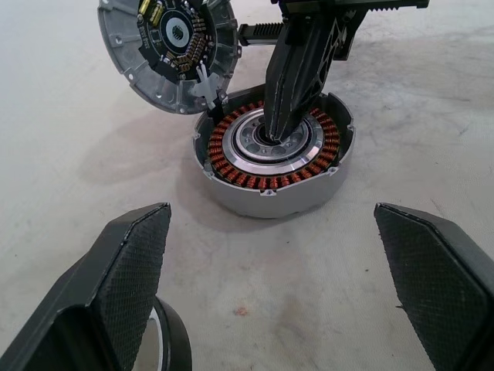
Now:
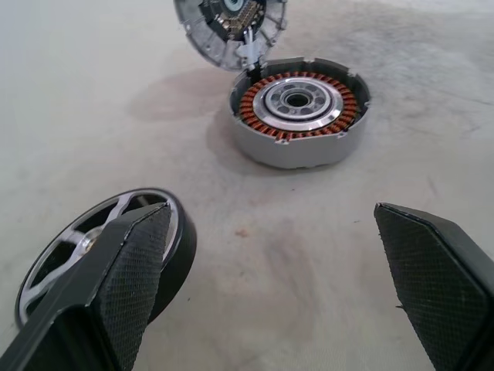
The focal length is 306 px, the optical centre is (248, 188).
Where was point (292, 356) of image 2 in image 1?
out of view
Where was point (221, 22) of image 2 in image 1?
[169, 61]
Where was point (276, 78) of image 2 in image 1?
[241, 112]
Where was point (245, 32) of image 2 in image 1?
[198, 67]
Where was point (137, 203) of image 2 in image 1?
hidden
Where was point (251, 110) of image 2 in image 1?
[222, 157]
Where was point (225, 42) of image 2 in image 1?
[177, 84]
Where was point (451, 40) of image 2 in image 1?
[412, 37]
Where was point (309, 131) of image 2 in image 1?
[294, 171]
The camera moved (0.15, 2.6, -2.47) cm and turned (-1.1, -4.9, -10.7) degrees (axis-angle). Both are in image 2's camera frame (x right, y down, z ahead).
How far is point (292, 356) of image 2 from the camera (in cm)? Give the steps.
Match in image 1: out of view, so can't triangulate
Depth by eye ≈ 11.6 cm
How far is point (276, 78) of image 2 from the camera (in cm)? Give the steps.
Match in image 1: (241, 112)
Lens distortion: small
Corrected for the turn = (241, 112) rotated by (1.1, 4.9, 10.7) degrees = (282, 108)
Shift in y = 108 − 78 = 30 px
Pixels from centre = 108 − 188 = -80 px
Depth = (focal length × move down − pixels from centre × move ahead) / shift = (306 × 2.6 − (-80) × (-2.47)) / 30 = (795.6 − 197.6) / 30 = 598 / 30 = 19.9 cm
